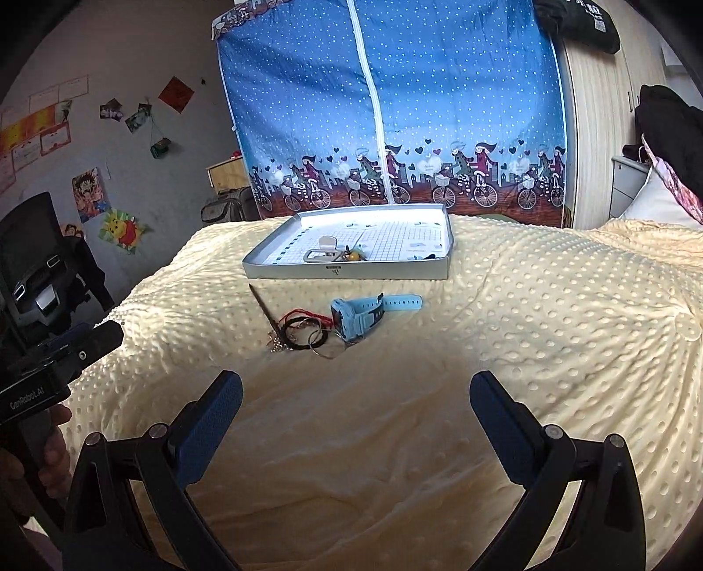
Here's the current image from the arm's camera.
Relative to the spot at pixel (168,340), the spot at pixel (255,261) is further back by 18 centimetres.
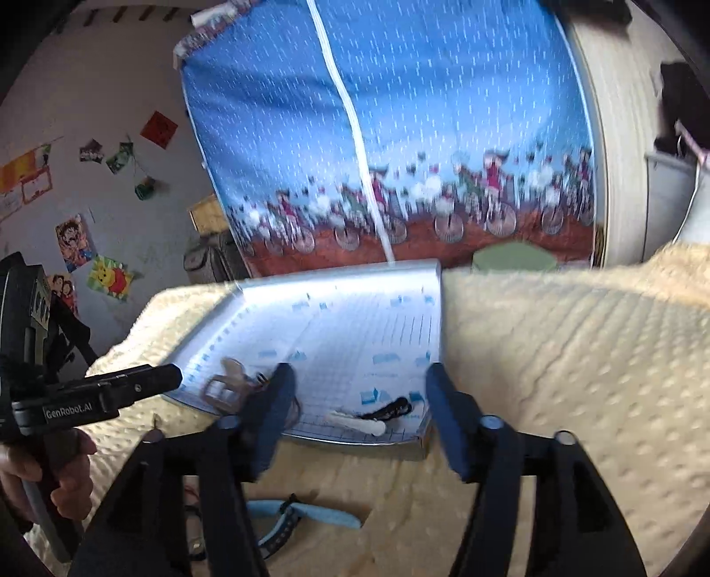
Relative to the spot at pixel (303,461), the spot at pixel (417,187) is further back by 58 centimetres.
